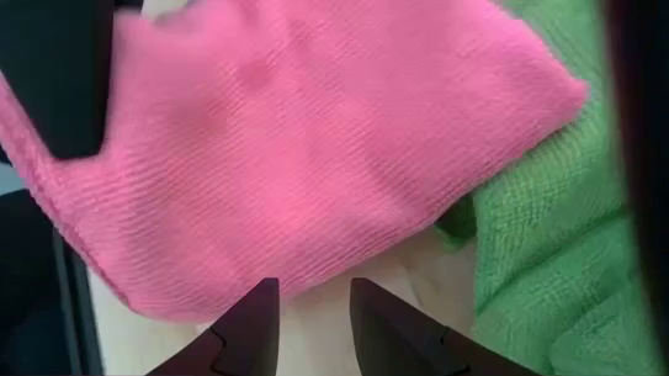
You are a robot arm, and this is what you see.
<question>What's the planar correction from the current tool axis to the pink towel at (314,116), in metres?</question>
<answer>0.001 m to the left, then 0.043 m up</answer>
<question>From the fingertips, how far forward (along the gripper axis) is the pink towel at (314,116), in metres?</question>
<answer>0.034 m</answer>
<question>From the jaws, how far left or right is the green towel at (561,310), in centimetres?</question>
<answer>6.7 cm to the right</answer>
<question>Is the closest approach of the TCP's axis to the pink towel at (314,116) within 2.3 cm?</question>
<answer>Nope</answer>
